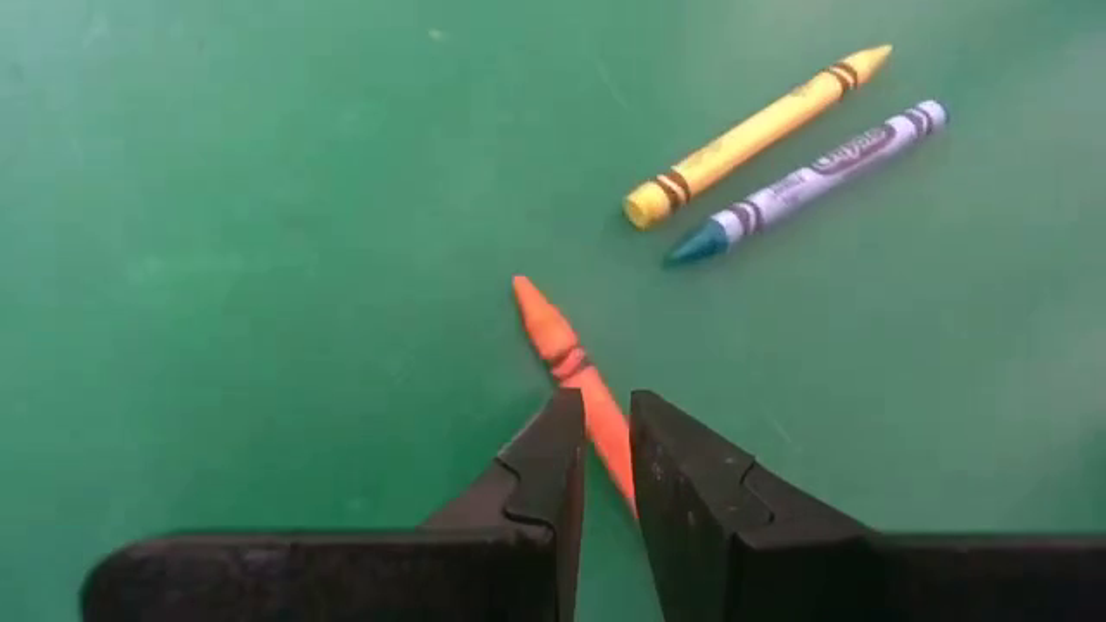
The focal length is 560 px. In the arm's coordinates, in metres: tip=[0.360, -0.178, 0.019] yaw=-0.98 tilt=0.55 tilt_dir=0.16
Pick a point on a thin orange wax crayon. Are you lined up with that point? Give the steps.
Thin orange wax crayon: at (571, 360)
Spot straight below the gripper: (583, 412)
Gap right in the picture ≈ -0.004 m
Gap up in the picture ≈ 0.011 m
Picture right, in the arm's axes = (cos(yaw), sin(yaw)) = (cos(-0.98), sin(-0.98)) = (0.557, -0.830)
Picture up, in the arm's axes = (-sin(yaw), cos(yaw)) = (0.830, 0.557)
Move = gap right · picture right + gap up · picture up = -0.004 · (0.557, -0.830) + 0.011 · (0.830, 0.557) = (0.007, 0.009) m
New position = tip + move = (0.360, -0.178) + (0.007, 0.009) = (0.367, -0.169) m
Length of the move = √(0.007² + 0.009²) = 0.011 m
Lined up (within 0.02 m)? 0.011 < 0.02, so yes
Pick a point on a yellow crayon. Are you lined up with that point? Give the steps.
Yellow crayon: at (759, 133)
Spot straight below the gripper: (583, 412)
Gap right in the picture ≈ 0.043 m
Gap up in the picture ≈ 0.068 m
Picture right, in the arm's axes = (cos(yaw), sin(yaw)) = (cos(-0.98), sin(-0.98)) = (0.557, -0.830)
Picture up, in the arm's axes = (-sin(yaw), cos(yaw)) = (0.830, 0.557)
Move = gap right · picture right + gap up · picture up = 0.043 · (0.557, -0.830) + 0.068 · (0.830, 0.557) = (0.080, 0.002) m
New position = tip + move = (0.360, -0.178) + (0.080, 0.002) = (0.440, -0.176) m
Length of the move = √(0.080² + 0.002²) = 0.080 m
Lined up (within 0.02 m)? 0.080 ≥ 0.02, so no
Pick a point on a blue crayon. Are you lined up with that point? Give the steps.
Blue crayon: at (813, 182)
Spot straight below the gripper: (583, 412)
Gap right in the picture ≈ 0.057 m
Gap up in the picture ≈ 0.056 m
Picture right, in the arm's axes = (cos(yaw), sin(yaw)) = (cos(-0.98), sin(-0.98)) = (0.557, -0.830)
Picture up, in the arm's axes = (-sin(yaw), cos(yaw)) = (0.830, 0.557)
Move = gap right · picture right + gap up · picture up = 0.057 · (0.557, -0.830) + 0.056 · (0.830, 0.557) = (0.078, -0.016) m
New position = tip + move = (0.360, -0.178) + (0.078, -0.016) = (0.438, -0.194) m
Length of the move = √(0.078² + (-0.016)²) = 0.080 m
Lined up (within 0.02 m)? 0.080 ≥ 0.02, so no
